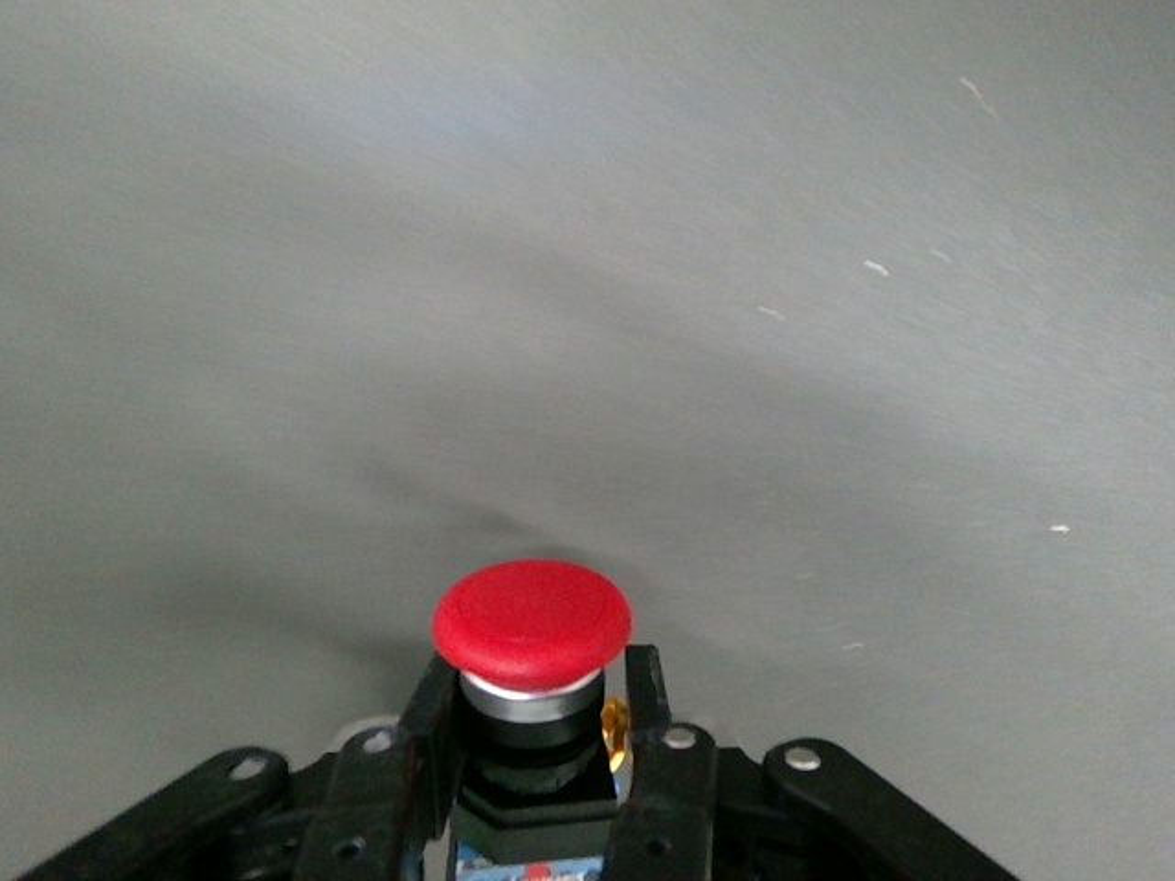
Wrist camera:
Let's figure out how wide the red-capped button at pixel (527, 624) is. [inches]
1.4 in
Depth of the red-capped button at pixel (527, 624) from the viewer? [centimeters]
12.8 cm
